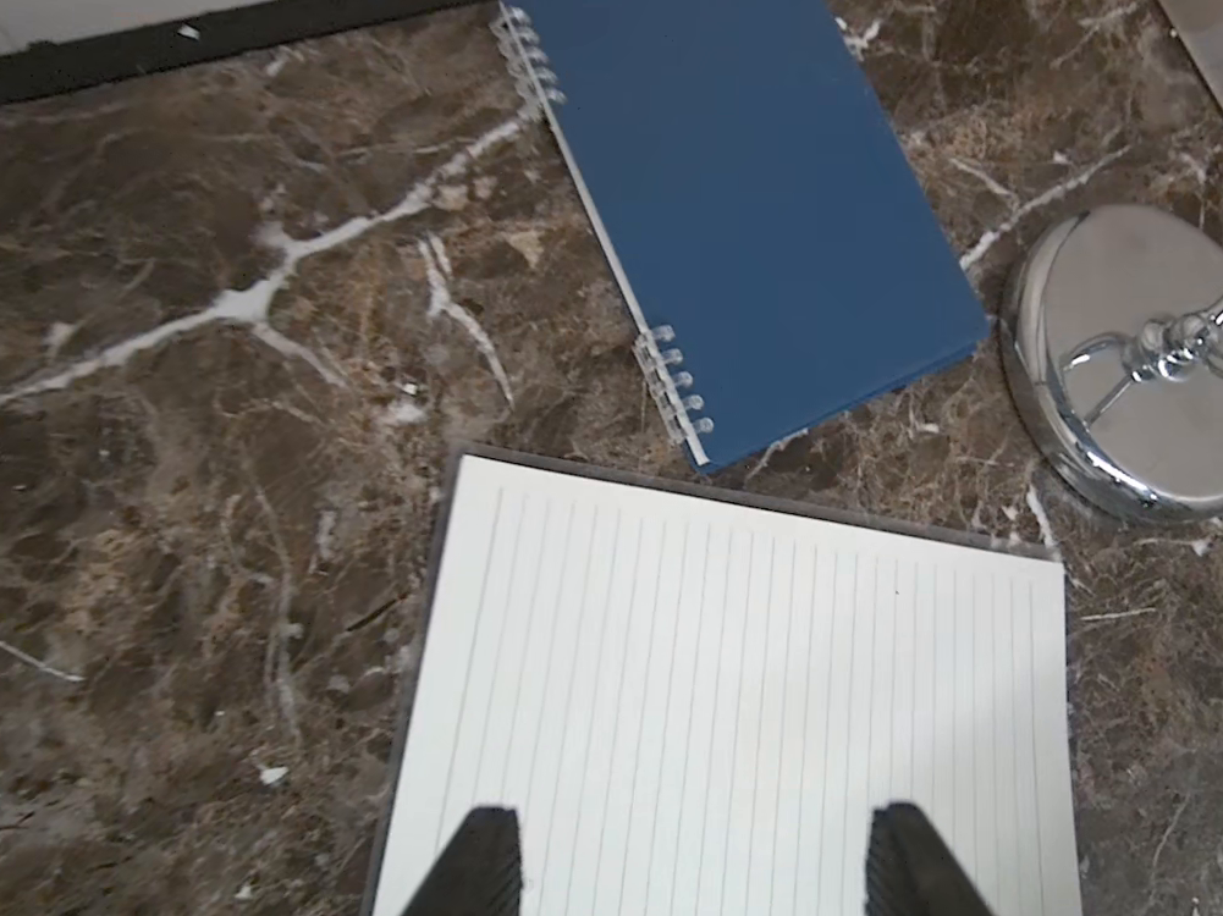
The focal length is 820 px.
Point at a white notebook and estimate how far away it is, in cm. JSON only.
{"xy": [704, 676], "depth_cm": 30.4}
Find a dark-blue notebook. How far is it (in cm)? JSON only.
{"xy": [777, 248], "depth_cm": 35.4}
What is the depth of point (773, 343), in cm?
34.1
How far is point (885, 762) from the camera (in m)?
0.31
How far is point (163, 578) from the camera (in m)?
0.27
